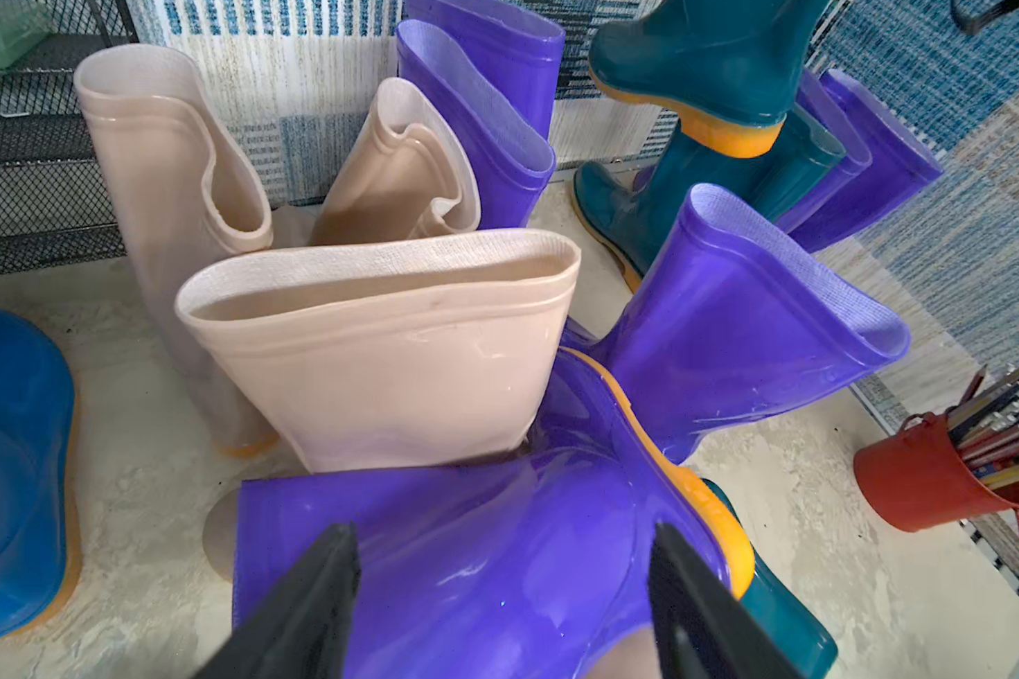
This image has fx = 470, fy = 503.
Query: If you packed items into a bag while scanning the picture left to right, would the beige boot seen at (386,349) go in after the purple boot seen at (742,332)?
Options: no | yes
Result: no
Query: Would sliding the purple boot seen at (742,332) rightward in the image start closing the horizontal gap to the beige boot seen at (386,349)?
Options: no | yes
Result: no
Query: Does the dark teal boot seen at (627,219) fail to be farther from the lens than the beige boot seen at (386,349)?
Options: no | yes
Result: no
